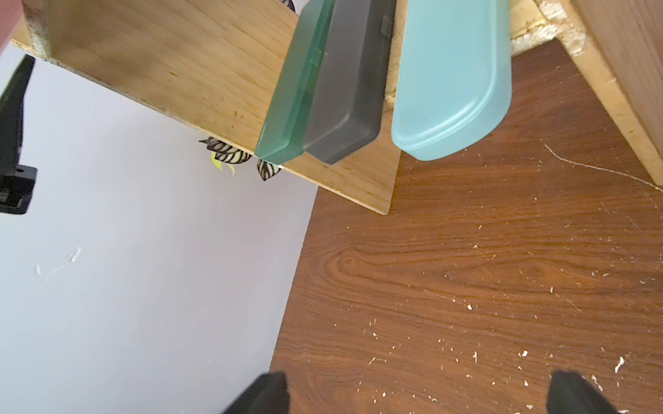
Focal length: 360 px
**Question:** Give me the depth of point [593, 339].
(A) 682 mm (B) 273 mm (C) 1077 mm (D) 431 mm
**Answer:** B

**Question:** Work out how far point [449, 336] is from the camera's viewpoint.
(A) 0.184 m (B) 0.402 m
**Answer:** B

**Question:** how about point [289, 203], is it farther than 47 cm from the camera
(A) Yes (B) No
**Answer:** A

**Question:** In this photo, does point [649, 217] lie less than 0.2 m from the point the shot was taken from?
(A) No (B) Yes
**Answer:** A

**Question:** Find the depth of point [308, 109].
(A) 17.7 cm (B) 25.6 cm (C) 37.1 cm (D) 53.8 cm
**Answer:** C

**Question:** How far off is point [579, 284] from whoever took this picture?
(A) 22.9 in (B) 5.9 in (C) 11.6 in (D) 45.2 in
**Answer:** C

